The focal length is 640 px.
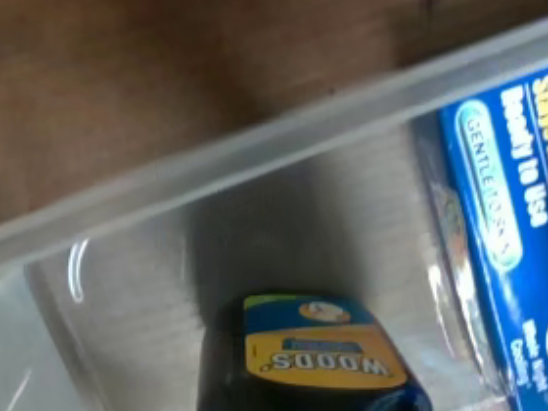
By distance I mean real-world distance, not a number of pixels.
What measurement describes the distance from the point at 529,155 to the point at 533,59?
23 millimetres

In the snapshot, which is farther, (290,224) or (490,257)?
(290,224)

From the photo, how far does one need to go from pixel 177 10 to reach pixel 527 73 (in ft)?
0.30

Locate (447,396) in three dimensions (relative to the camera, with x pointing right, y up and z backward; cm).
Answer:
(5.7, -6.3, -20.7)

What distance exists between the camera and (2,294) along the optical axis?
0.611ft

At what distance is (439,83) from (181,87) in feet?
0.24

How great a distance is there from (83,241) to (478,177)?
11.1cm

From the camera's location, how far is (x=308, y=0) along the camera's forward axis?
0.587 ft

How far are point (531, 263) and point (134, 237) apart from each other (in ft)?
0.36

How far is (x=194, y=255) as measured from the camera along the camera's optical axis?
0.19 metres

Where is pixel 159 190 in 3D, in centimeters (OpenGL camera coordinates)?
(-3.3, 0.4, -18.4)

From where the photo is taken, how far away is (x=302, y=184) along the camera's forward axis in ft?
0.62

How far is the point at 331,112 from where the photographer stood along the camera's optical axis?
0.18m

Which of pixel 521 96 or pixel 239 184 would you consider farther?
pixel 239 184

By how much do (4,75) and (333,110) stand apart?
0.300ft

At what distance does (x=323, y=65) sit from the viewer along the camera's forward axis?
18.3 centimetres

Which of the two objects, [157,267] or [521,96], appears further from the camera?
[157,267]

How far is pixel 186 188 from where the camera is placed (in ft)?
0.61

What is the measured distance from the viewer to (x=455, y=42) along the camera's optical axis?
185 mm

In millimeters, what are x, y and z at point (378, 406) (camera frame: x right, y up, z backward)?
(20, -38, -118)

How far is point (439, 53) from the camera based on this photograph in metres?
0.18
